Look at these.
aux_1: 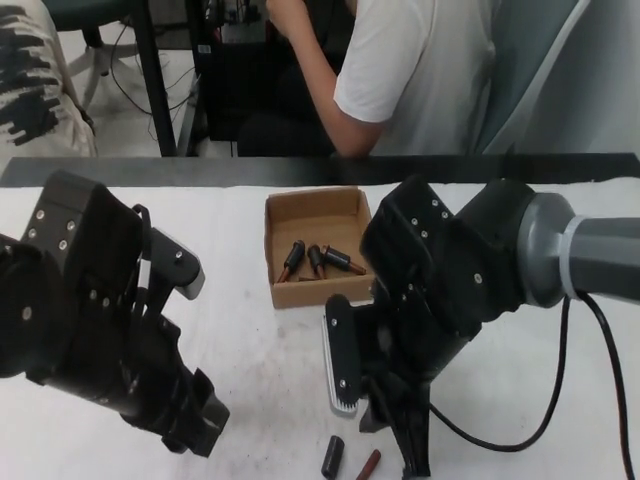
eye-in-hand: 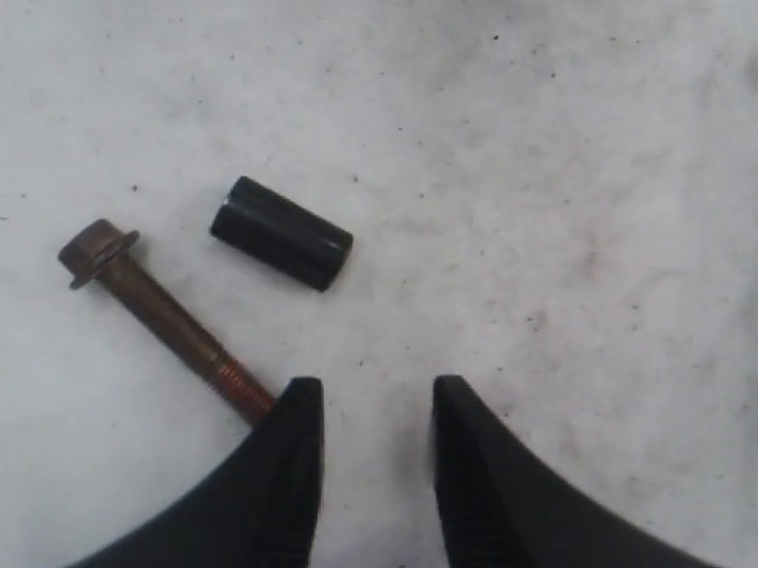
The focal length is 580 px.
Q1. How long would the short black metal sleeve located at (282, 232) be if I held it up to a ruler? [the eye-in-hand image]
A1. Somewhere around 33 mm.

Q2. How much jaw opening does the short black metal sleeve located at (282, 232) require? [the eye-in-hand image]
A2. Probably around 17 mm.

